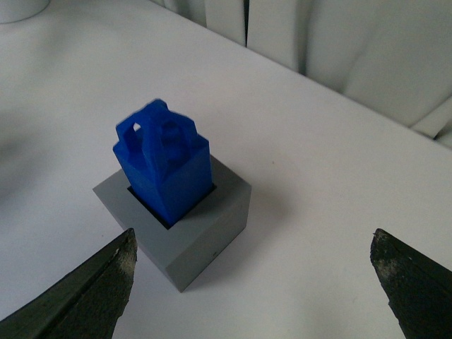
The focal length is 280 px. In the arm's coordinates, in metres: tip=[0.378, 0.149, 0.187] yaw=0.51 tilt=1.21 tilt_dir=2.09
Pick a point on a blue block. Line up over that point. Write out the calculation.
Blue block: at (160, 151)
Where the gripper would land: (232, 332)
Offset right in the image ≈ -0.046 m
Offset up in the image ≈ 0.065 m
Image right, in the arm's axes = (cos(yaw), sin(yaw)) = (cos(0.51), sin(0.51)) = (0.873, 0.488)
Image up, in the arm's axes = (-sin(yaw), cos(yaw)) = (-0.488, 0.873)
Move = offset right · image right + offset up · image up = -0.046 · (0.873, 0.488) + 0.065 · (-0.488, 0.873) = (-0.072, 0.034) m
New position = tip + move = (0.378, 0.149) + (-0.072, 0.034) = (0.306, 0.183) m
Distance to move = √((-0.072)² + 0.034²) = 0.080 m
Lined up already (within 0.02 m)? 0.080 ≥ 0.02, so no
